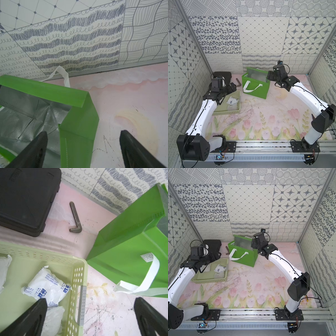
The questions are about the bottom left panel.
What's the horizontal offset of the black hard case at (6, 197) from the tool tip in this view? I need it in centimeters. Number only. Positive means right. -20.3
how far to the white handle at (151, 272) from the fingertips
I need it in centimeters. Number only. 13.9
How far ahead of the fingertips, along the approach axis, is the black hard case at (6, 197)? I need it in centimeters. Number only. 19.2
